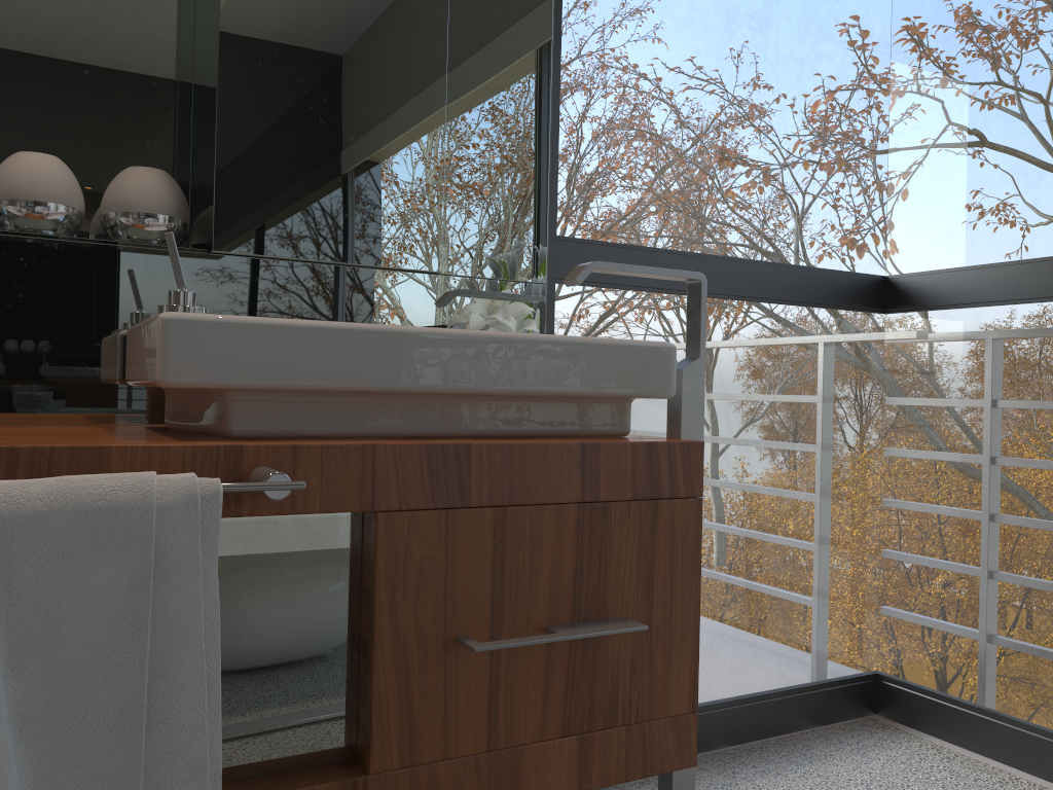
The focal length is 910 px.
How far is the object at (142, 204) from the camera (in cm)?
149.0
